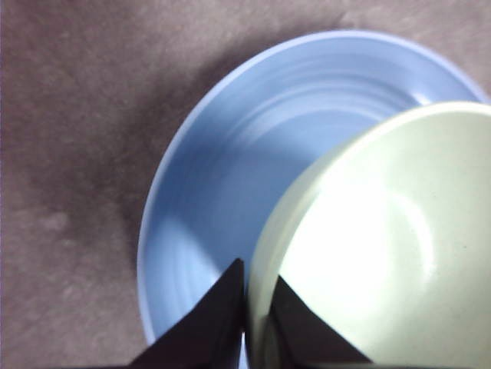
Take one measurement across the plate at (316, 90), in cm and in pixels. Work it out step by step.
Physical size ≈ 15.5 cm
Edge pixels: (139, 245), (414, 44)
Size in the image = √((414 - 139)² + (245 - 44)²) = 341 px
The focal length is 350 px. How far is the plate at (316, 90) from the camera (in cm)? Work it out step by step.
Depth = focal length × physical size / size in the image = 350 × 15.5 / 341 = 15.9 cm
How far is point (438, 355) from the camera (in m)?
0.152
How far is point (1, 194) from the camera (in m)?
0.148
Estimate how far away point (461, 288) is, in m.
0.156
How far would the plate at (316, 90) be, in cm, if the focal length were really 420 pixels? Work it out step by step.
Depth = focal length × physical size / size in the image = 420 × 15.5 / 341 = 19.1 cm
